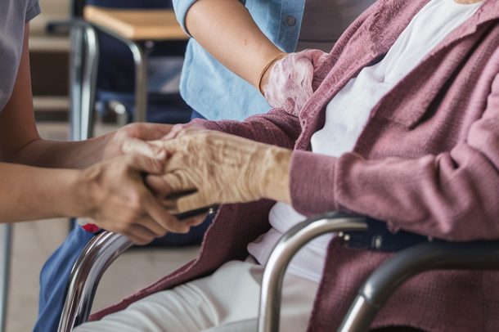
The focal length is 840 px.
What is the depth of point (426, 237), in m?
0.891
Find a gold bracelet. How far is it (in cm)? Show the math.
Position in the image: (267, 68)
Opposite edges: (258, 89), (280, 53)
Span in pixels = sqrt((280 - 258)^2 + (89 - 53)^2) = 42 px
True span: about 5.5 cm
Distance = focal length * true span / span in pixels = 840 * 5.5 / 42 = 110.0 cm
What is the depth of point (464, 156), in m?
0.888
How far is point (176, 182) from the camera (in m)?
0.923
